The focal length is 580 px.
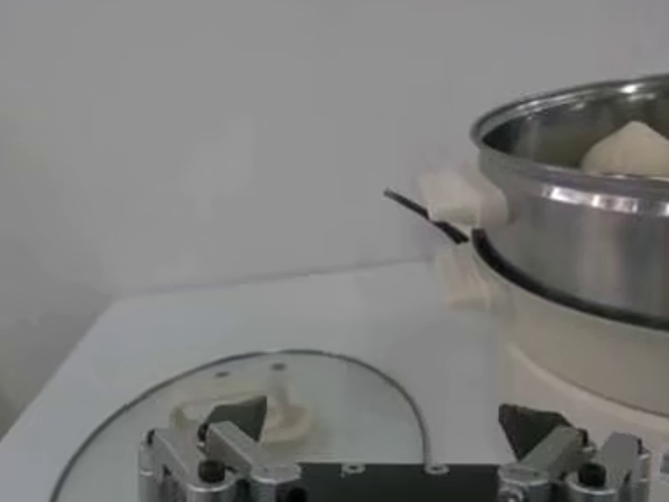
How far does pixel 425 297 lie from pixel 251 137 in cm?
26.1

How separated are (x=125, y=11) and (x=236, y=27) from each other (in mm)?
114

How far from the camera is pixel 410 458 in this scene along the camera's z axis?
1.352 feet

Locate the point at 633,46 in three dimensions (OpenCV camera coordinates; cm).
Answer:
(31.6, -21.6, 60.5)

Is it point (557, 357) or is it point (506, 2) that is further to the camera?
point (506, 2)

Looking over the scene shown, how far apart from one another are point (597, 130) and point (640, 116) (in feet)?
0.114

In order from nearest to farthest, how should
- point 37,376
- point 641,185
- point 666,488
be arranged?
1. point 641,185
2. point 666,488
3. point 37,376

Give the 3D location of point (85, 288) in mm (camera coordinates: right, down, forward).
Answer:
(-314, 48, 738)

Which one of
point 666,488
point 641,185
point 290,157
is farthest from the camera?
point 290,157

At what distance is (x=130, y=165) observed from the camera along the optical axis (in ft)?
2.208

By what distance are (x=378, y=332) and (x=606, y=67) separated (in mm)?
374

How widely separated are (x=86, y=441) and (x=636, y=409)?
1.377 ft

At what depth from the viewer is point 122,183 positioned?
2.238ft

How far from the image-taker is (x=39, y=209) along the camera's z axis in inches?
27.48

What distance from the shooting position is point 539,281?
0.318m

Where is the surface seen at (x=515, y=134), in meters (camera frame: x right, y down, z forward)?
(0.135, -0.086, 0.429)

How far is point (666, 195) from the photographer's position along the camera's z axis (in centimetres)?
24.7

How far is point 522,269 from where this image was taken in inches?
13.01

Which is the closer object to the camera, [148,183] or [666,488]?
[666,488]

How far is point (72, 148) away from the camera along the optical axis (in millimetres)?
667

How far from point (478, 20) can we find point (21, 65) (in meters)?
0.485

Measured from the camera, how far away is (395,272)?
68.0 centimetres

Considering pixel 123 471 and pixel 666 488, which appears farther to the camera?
pixel 123 471
